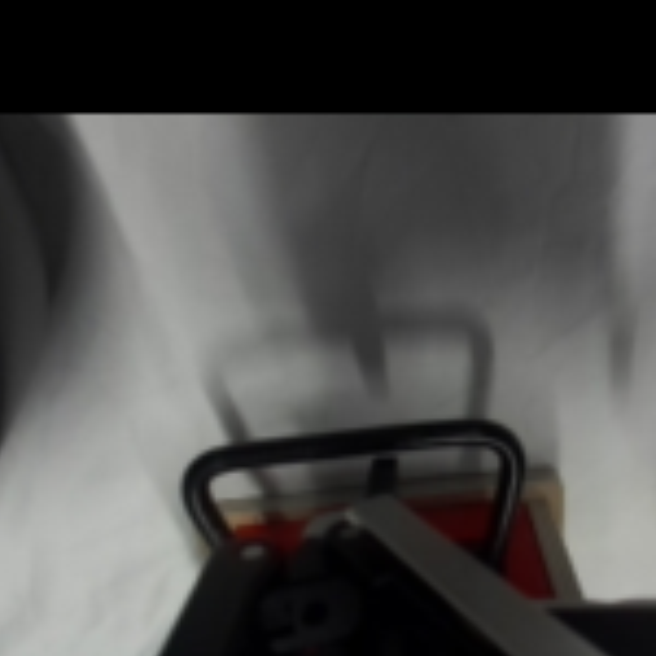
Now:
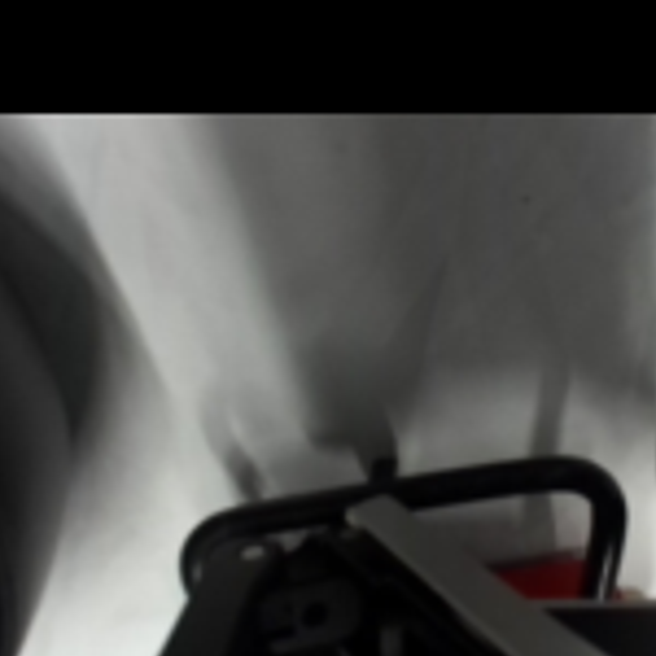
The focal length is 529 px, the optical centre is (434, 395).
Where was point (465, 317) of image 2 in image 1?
[388, 197]
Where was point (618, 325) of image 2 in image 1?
[518, 211]
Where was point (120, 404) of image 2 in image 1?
[91, 267]
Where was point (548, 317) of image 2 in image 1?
[459, 201]
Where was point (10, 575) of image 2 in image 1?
[1, 345]
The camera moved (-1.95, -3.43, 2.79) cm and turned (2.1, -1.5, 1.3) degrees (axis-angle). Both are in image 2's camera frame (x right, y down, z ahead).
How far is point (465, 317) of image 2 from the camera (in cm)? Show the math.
Same point in image 1: (388, 197)
Lens distortion: small
With the camera's turn undone = (388, 197) rotated by (-2.1, 1.5, -1.3) degrees = (398, 220)
Shift in y = 220 − 317 = -97 px
Pixels from centre = 220 − 395 = -175 px
Depth = (focal length × move down − pixels from centre × move ahead) ÷ shift = (529 × (-3.43) − (-175) × 2.79) ÷ (-97) = (-1814.47 − (-488.25)) ÷ (-97) = -1326.22 ÷ (-97) = 13.7 cm
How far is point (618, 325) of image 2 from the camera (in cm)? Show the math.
Same point in image 1: (518, 211)
Lens distortion: small
With the camera's turn undone = (518, 211) rotated by (-2.1, 1.5, -1.3) degrees = (527, 230)
Shift in y = 230 − 325 = -95 px
Pixels from centre = 230 − 395 = -165 px
Depth = (focal length × move down − pixels from centre × move ahead) ÷ shift = (529 × (-3.43) − (-165) × 2.79) ÷ (-95) = (-1814.47 − (-460.35)) ÷ (-95) = -1354.12 ÷ (-95) = 14.3 cm
